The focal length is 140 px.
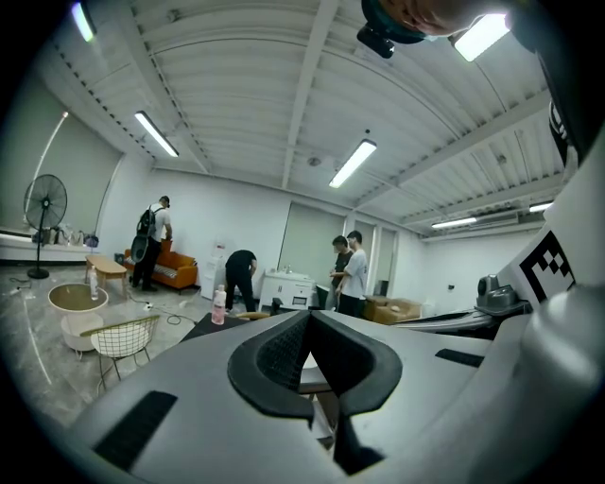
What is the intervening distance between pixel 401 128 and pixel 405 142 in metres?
0.246

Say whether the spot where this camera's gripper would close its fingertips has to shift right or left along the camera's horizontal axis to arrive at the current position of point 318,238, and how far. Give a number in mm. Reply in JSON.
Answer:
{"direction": "right", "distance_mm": 344}

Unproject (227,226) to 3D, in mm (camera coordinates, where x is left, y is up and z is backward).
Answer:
(1710, 317, -2967)

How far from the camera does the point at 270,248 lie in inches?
123.20

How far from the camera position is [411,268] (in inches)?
149.56

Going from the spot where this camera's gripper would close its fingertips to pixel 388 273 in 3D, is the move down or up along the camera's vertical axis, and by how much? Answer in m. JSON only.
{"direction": "down", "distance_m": 0.911}

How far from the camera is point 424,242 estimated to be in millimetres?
4067

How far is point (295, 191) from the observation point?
3.174 metres

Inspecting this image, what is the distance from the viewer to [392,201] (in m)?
2.979

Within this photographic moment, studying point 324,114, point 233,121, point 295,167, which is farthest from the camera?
point 295,167

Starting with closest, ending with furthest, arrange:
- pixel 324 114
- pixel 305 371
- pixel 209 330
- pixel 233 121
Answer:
pixel 305 371
pixel 209 330
pixel 324 114
pixel 233 121

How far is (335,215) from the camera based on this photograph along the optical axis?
363.4 centimetres

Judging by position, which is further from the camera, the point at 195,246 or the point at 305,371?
the point at 195,246

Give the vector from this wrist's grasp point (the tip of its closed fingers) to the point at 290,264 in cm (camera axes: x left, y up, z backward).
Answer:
(30.6, -49.3, -312.4)

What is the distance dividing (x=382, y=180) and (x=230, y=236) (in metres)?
3.179

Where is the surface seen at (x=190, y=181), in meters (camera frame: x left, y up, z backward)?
(2.807, 1.456, -2.847)

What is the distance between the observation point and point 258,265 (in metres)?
3.026

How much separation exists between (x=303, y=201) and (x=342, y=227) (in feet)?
3.944

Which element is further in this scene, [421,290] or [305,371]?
[421,290]

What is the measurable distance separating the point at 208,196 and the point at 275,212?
167.4cm

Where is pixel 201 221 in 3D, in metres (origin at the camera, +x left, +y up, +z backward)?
(2.329, 0.432, -2.848)

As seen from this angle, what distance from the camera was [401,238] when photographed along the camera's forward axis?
3.833 metres

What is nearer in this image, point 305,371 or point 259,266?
point 305,371

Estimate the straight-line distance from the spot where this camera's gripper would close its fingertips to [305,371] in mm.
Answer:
549

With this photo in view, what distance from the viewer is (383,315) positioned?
2.323 metres

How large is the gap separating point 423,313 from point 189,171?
23.989ft

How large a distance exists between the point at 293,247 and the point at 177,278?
8.085 ft
